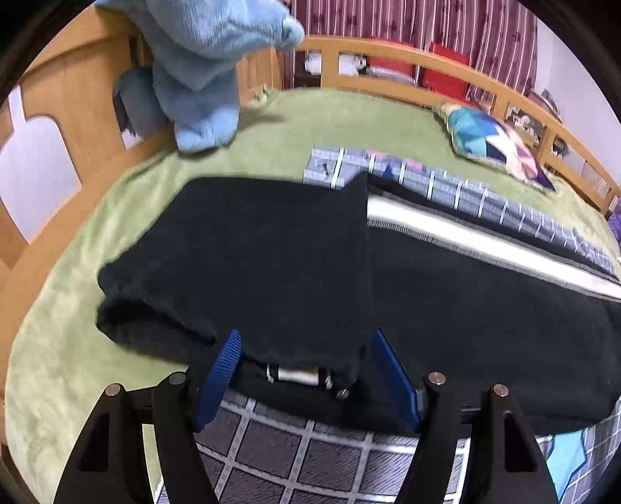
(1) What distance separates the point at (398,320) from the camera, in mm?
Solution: That's 174 mm.
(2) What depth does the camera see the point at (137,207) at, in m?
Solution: I'd estimate 0.273 m.
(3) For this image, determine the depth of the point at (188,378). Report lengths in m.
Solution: Roughly 0.071 m from the viewpoint.
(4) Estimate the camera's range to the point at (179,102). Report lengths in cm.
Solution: I'd estimate 32.8 cm.
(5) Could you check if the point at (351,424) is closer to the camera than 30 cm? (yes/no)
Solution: yes
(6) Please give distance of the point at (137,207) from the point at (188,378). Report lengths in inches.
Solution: About 12.4 in apart.
